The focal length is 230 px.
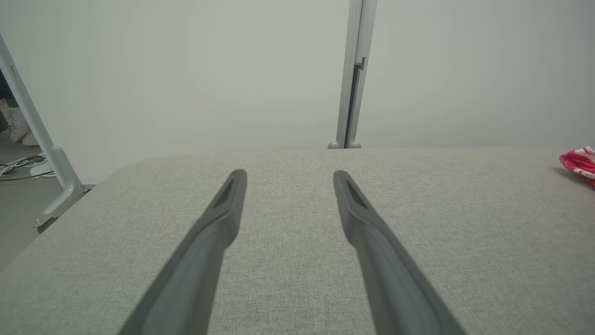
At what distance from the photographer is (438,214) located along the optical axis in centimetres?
27.4

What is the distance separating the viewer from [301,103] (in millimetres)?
695

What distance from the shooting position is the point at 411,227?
0.26 metres

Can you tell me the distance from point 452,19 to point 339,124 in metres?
0.40

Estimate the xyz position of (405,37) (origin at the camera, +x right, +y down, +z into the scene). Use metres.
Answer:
(0.296, -0.333, 0.607)

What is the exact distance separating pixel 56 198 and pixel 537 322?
1.21 metres

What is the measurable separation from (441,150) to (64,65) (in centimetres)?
101.3

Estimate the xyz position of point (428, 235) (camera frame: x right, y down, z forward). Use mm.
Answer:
(145, 82, 247)

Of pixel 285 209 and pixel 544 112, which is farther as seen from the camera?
pixel 544 112

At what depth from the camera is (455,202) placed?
0.963 feet

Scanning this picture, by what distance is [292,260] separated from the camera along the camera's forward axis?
0.23 meters

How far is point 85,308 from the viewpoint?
7.46 inches

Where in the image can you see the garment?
(578, 163)

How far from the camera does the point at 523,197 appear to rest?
0.30 m

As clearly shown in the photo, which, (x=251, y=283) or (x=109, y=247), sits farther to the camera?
(x=109, y=247)

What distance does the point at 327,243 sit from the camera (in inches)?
9.58

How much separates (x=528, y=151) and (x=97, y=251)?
0.74 meters

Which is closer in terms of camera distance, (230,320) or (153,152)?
(230,320)
